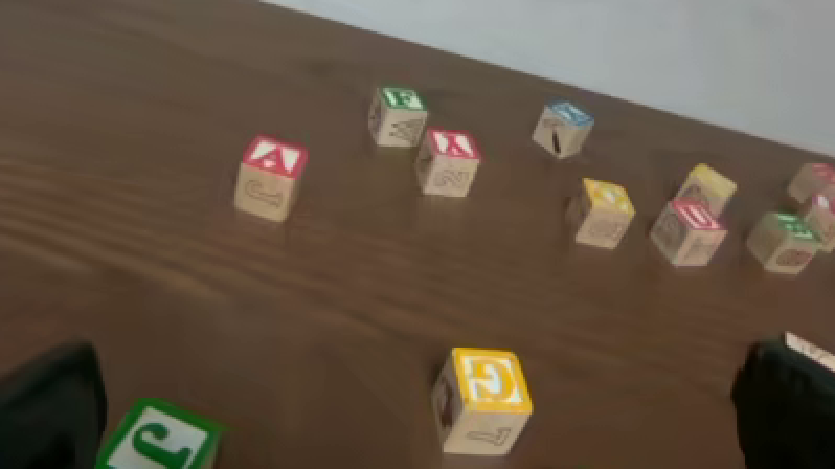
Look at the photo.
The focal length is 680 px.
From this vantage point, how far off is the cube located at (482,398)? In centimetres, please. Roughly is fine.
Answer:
27 centimetres.
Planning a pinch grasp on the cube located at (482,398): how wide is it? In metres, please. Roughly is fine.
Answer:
0.04 metres.
